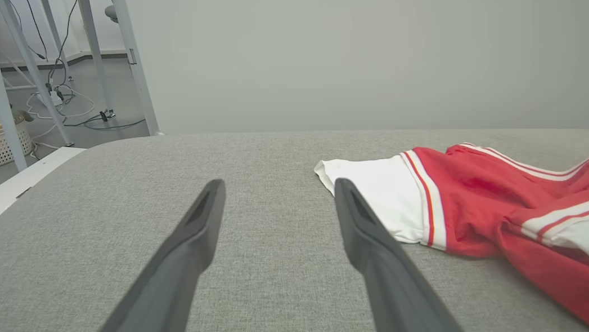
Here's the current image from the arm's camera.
What distance separates the point at 257,200 from the camera (centimeters)? Leave out the unit.
28.9
From the camera, how far is the point at 15,290 (centimeters)? Leave out the unit.
19.6
What's the depth of the point at 436,141 in this frame (centimeters)? Leave out the unit.
42.9
